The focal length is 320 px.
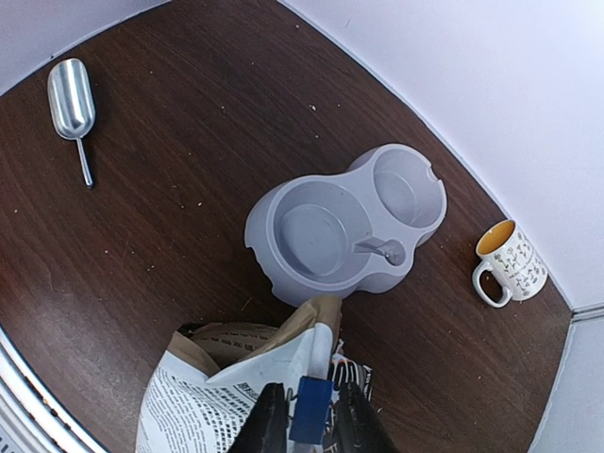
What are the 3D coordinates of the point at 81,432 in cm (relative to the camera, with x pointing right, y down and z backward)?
(-24.4, 22.6, -23.5)

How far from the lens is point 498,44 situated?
1.308 ft

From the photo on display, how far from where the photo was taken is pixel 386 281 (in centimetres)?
38.5

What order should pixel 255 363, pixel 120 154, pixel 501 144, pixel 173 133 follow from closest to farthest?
pixel 255 363 < pixel 120 154 < pixel 173 133 < pixel 501 144

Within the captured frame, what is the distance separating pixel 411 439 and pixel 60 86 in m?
0.653

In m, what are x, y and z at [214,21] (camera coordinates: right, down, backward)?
(-0.166, -0.365, -0.480)

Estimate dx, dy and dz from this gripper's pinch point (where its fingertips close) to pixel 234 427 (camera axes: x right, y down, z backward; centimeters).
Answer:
(-4.0, 5.4, -5.3)

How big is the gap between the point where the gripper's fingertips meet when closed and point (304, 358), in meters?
0.025

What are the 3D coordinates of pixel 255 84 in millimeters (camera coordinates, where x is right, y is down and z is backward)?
(-79, -215, -458)

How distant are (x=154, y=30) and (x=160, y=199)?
0.320 metres

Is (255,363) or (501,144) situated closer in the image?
(255,363)

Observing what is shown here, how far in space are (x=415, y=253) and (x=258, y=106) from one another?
0.318m

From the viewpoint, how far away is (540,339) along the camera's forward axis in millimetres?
505

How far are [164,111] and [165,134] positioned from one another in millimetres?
39

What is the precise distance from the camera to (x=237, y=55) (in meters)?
0.467

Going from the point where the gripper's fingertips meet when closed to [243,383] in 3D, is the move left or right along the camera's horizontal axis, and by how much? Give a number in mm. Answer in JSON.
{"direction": "left", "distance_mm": 29}

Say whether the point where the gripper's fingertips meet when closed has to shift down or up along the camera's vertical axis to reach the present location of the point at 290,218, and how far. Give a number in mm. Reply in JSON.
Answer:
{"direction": "up", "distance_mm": 62}

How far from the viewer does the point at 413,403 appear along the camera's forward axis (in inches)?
14.79

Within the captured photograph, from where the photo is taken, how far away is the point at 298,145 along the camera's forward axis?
0.445 metres

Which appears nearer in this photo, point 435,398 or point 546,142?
point 435,398

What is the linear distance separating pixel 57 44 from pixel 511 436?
1.052 m

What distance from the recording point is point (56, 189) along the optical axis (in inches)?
12.15

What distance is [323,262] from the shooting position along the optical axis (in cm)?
38.9

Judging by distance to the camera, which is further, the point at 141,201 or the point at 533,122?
the point at 533,122

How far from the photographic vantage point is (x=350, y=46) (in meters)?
0.577

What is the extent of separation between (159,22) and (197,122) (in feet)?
0.795

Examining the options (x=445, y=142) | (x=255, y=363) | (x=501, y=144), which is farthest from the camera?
(x=445, y=142)
